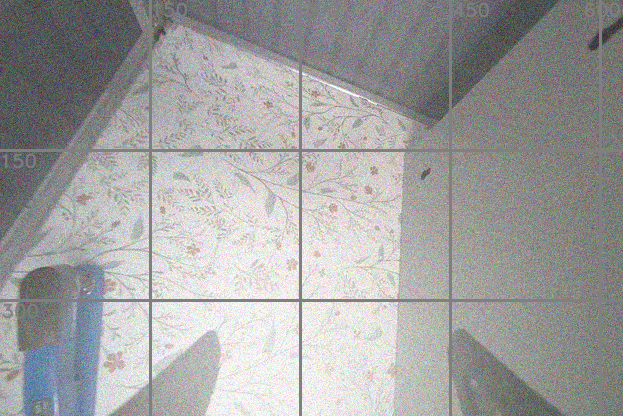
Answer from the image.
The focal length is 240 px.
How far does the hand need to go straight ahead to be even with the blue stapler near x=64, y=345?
~8.2 cm.
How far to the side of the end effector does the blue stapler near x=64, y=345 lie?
24.6 cm left.
